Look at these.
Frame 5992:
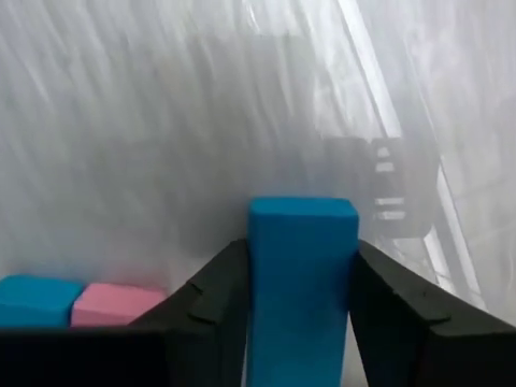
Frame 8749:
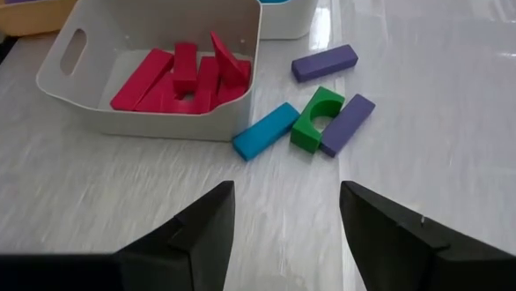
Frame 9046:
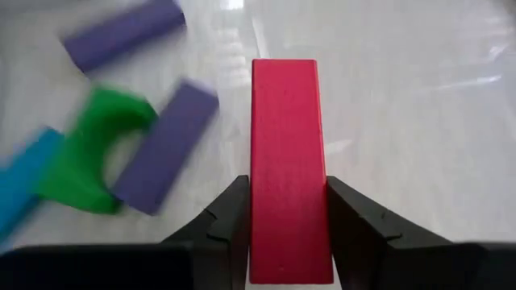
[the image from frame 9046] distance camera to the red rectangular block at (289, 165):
10 centimetres
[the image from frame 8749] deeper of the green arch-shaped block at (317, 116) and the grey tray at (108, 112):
The green arch-shaped block
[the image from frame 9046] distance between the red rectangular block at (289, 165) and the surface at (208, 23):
15 centimetres
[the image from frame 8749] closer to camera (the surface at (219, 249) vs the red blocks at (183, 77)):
The surface at (219, 249)
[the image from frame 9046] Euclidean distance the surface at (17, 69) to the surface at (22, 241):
11 centimetres
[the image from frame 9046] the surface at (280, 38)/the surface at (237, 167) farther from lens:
The surface at (280, 38)
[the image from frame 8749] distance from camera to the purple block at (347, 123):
30 centimetres
